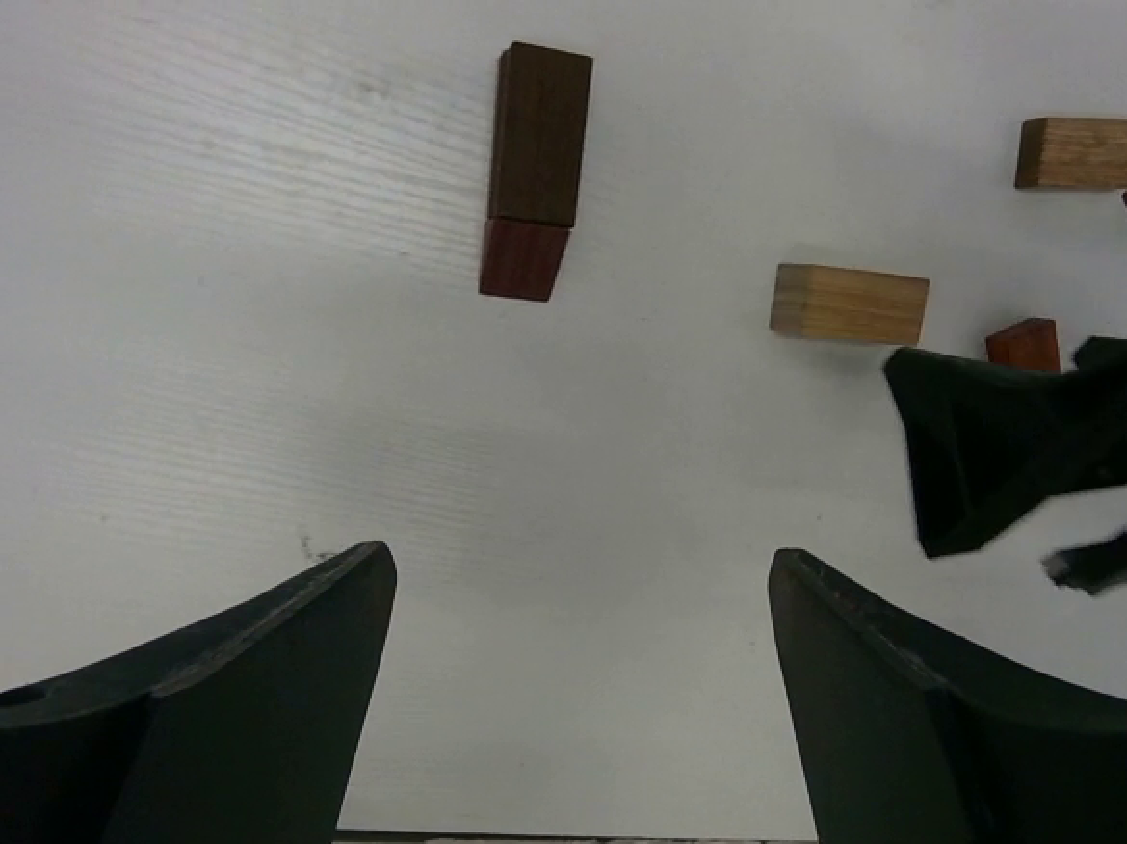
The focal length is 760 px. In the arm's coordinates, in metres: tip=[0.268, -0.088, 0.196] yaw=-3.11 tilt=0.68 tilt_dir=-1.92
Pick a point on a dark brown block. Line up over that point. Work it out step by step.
Dark brown block: at (546, 81)
Where the gripper would land: (471, 408)
Gap right in the picture ≈ 0.027 m
Gap up in the picture ≈ 0.121 m
Picture right, in the arm's axes = (cos(yaw), sin(yaw)) = (cos(-3.11), sin(-3.11)) = (-1.000, -0.032)
Picture up, in the arm's axes = (-sin(yaw), cos(yaw)) = (0.032, -1.000)
Move = gap right × picture right + gap up × picture up = 0.027 × (-1.000, -0.032) + 0.121 × (0.032, -1.000) = (-0.023, -0.122) m
Goal = tip + move = (0.268, -0.088) + (-0.023, -0.122) = (0.245, -0.210) m
Distance to move = √((-0.023)² + (-0.122)²) = 0.124 m
Lined up before the move (within 0.02 m)? 0.124 ≥ 0.02, so no
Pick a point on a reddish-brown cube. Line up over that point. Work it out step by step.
Reddish-brown cube: at (1025, 345)
Where the gripper would land: (471, 408)
Gap right in the picture ≈ 0.266 m
Gap up in the picture ≈ 0.024 m
Picture right, in the arm's axes = (cos(yaw), sin(yaw)) = (cos(-3.11), sin(-3.11)) = (-1.000, -0.032)
Picture up, in the arm's axes = (-sin(yaw), cos(yaw)) = (0.032, -1.000)
Move = gap right × picture right + gap up × picture up = 0.266 × (-1.000, -0.032) + 0.024 × (0.032, -1.000) = (-0.265, -0.033) m
Goal = tip + move = (0.268, -0.088) + (-0.265, -0.033) = (0.003, -0.121) m
Distance to move = √((-0.265)² + (-0.033)²) = 0.267 m
Lined up before the move (within 0.02 m)? 0.267 ≥ 0.02, so no
